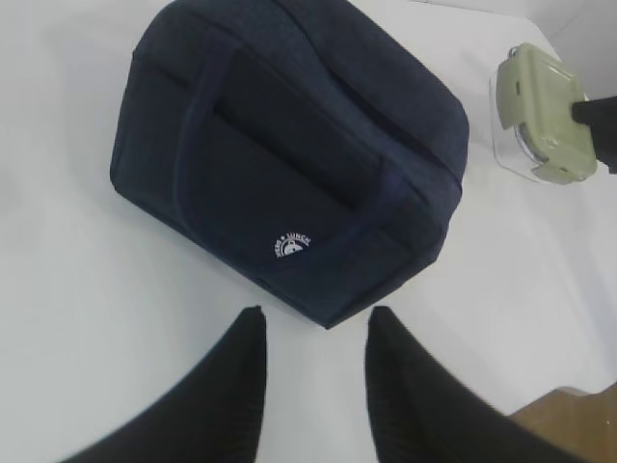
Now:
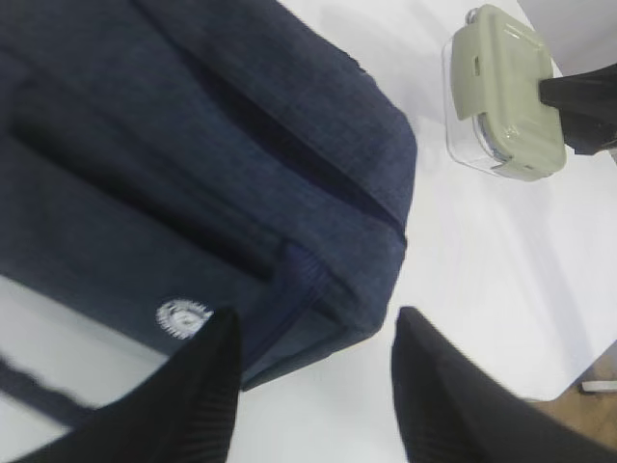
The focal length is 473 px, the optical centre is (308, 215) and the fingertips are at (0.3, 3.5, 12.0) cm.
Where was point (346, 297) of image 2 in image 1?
[421, 202]
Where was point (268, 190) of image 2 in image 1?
[368, 133]
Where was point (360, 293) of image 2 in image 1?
[431, 201]
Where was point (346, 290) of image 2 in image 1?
[421, 198]
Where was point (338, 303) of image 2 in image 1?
[415, 209]
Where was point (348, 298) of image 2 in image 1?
[422, 203]
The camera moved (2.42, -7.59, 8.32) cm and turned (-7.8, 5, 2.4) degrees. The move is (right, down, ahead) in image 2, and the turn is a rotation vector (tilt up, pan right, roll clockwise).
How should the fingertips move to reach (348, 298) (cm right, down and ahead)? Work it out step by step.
Match in image 1: (422, 203)
Lens distortion: small
Without the rotation = (422, 203) rotated by (7.8, -5, -2.4) degrees = (378, 135)
Parallax in y = 135 − 298 = -163 px
Pixels from centre = 135 − 215 = -80 px
Depth = (focal length × move down − pixels from centre × move ahead) / parallax = (473 × (-7.59) − (-80) × 8.32) / (-163) = (-3590.07 − (-665.6)) / (-163) = -2924.47 / (-163) = 17.9 cm
Right of the camera = (x − centre x) × depth / focal length = (348 − 308) × 17.9 / 473 = 1.5 cm
Down from the camera = (y − centre y) × depth / focal length = (298 − 215) × 17.9 / 473 = 3.1 cm
From the fingertips = (right, down, depth) − fingertips = (1.5, 3.1, 17.9) − (0.3, 3.5, 12.0) = (1.2, -0.4, 5.9) cm
Between the fingers? no
